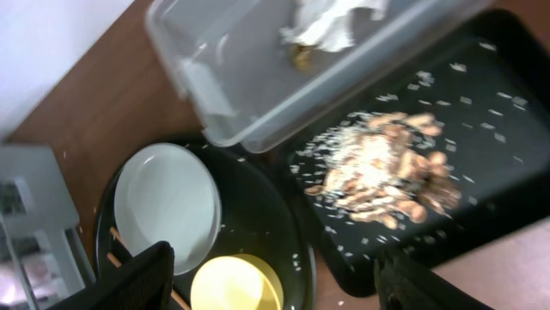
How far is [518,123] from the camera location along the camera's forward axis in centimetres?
27.4

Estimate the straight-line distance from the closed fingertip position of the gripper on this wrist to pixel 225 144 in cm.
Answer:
18.6

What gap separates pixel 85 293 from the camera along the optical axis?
6.0cm

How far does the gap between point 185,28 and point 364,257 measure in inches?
13.73

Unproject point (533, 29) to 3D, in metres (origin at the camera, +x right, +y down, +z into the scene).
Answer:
(0.254, -0.121, 0.270)

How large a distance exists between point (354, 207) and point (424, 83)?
0.519ft

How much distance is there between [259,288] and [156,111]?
0.297 metres

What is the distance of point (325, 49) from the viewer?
32.2cm

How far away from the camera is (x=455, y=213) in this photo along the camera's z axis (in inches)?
11.45

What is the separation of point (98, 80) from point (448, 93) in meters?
0.523

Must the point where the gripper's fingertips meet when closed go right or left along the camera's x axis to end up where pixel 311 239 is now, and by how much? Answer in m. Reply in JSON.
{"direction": "right", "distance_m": 0.046}

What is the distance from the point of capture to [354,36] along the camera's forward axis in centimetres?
32.0

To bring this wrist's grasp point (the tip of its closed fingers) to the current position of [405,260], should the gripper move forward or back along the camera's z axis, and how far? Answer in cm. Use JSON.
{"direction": "back", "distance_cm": 1.7}

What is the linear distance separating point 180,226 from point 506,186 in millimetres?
400

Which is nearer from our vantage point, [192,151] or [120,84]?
[192,151]

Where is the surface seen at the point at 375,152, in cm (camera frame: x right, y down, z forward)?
(11.6, -0.2, 31.2)

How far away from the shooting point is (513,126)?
0.904 ft

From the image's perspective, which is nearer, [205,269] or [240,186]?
[205,269]

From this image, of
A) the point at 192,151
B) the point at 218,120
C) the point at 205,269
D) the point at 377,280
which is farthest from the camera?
the point at 192,151

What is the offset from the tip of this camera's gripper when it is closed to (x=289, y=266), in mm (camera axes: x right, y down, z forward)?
(21, 107, 258)

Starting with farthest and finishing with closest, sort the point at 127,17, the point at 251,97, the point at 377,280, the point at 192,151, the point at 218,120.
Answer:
1. the point at 127,17
2. the point at 192,151
3. the point at 251,97
4. the point at 218,120
5. the point at 377,280

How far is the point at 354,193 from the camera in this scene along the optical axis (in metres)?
0.322

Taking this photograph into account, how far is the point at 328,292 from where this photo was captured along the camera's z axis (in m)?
0.340

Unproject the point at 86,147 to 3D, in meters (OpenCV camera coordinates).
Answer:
(-0.326, -0.012, 0.485)

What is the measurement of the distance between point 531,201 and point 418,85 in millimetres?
156

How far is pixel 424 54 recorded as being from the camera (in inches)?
11.85

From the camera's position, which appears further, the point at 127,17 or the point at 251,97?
the point at 127,17
